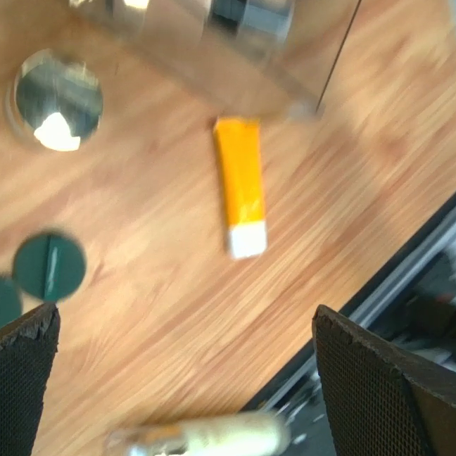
Operator: Find the left/right offset of the jar at (x=55, y=100) relative to the tips of the gripper. [cm]
Robot: 8.2 centimeters left
Operator: Depth reading at the jar at (x=55, y=100) (cm)?
Robot: 27.9 centimeters
